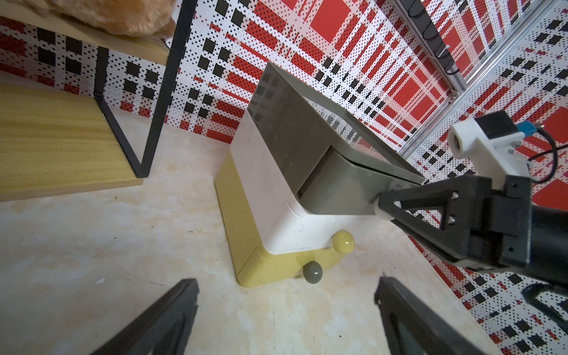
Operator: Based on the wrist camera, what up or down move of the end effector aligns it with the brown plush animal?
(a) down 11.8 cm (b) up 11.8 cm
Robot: (b) up 11.8 cm
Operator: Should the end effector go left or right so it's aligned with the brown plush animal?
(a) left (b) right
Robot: (a) left
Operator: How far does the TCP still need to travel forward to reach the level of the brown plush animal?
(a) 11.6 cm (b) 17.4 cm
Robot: (a) 11.6 cm
